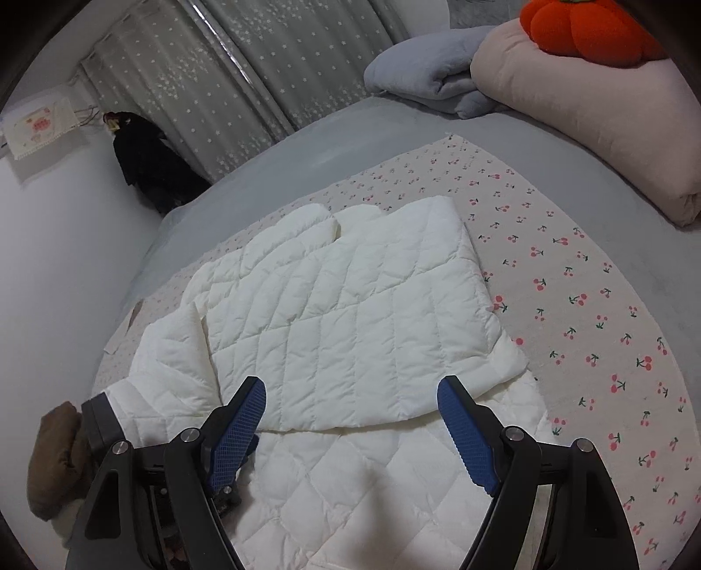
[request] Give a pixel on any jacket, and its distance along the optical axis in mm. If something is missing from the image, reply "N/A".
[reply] <350, 316>, 214 mm
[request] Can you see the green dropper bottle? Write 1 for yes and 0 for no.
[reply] 0
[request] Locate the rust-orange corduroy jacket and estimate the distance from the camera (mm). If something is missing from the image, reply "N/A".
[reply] N/A
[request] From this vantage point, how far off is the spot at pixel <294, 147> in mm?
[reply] about 830 mm
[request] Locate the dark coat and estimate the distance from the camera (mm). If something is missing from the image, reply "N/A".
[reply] <145, 162>, 1230 mm
